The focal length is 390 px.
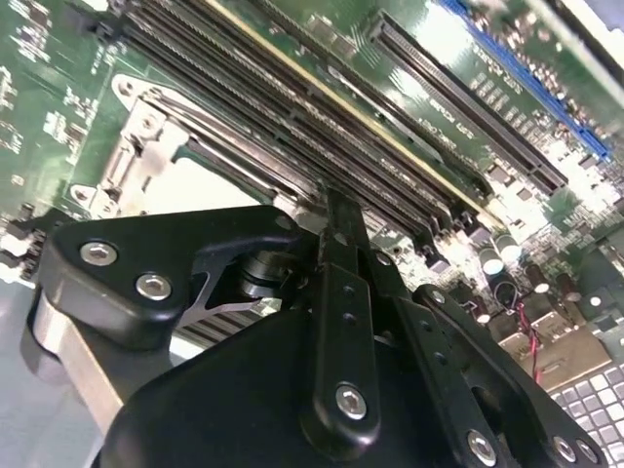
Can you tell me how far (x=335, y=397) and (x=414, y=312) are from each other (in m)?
0.040

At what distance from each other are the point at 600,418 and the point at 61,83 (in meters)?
0.241

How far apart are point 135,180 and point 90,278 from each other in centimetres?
9.9

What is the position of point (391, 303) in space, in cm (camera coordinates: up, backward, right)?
(-1.9, -10.0, 2.1)

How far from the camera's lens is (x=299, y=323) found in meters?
0.084

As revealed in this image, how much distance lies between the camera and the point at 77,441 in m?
0.165

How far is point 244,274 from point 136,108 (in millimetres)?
79

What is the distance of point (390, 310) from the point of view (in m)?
0.100

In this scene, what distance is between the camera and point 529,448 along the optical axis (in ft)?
0.257

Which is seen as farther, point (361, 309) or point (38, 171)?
point (38, 171)

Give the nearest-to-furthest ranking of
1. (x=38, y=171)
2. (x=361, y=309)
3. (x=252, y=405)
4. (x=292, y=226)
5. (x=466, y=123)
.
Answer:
(x=252, y=405)
(x=361, y=309)
(x=292, y=226)
(x=466, y=123)
(x=38, y=171)

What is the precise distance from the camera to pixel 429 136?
143mm

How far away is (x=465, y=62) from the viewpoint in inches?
5.02

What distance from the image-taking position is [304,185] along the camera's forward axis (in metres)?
0.158

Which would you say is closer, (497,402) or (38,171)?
(497,402)

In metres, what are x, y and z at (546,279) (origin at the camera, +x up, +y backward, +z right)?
(-0.021, -0.170, 0.105)

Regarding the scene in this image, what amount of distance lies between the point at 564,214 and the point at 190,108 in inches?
6.12

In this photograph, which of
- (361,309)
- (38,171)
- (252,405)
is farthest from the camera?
(38,171)

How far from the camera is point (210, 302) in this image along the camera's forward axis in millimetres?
103

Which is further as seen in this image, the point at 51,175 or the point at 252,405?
the point at 51,175

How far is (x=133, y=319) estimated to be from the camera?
6.5 cm

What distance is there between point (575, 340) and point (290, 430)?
16.5 centimetres

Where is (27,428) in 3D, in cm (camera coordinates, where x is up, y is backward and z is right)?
(-8.1, -15.8, -11.7)
